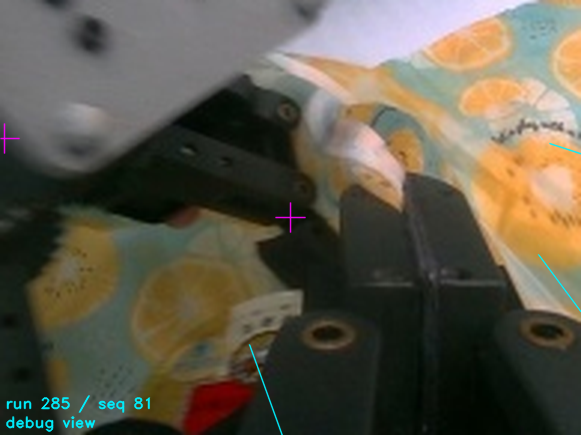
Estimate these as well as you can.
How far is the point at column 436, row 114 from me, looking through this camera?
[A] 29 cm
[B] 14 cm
[A]
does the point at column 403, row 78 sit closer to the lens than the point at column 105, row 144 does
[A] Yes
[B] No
[B]
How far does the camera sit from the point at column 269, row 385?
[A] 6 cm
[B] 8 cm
[B]
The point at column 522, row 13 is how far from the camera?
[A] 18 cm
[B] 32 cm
[B]
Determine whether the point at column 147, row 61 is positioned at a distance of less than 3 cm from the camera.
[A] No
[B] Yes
[A]
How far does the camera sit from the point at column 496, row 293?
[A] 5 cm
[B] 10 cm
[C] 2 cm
[B]
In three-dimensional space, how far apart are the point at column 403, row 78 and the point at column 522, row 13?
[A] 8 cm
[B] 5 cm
[A]
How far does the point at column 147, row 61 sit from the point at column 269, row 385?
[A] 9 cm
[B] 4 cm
[B]
